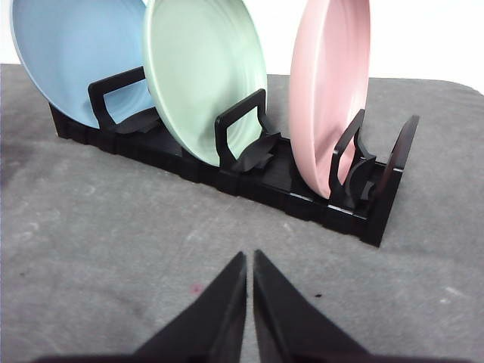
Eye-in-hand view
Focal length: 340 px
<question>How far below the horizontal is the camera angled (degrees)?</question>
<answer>35 deg</answer>
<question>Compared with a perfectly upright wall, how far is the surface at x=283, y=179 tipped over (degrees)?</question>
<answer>88 deg</answer>
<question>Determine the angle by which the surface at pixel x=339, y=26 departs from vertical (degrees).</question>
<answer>5 deg</answer>
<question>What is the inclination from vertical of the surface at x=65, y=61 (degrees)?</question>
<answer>18 deg</answer>
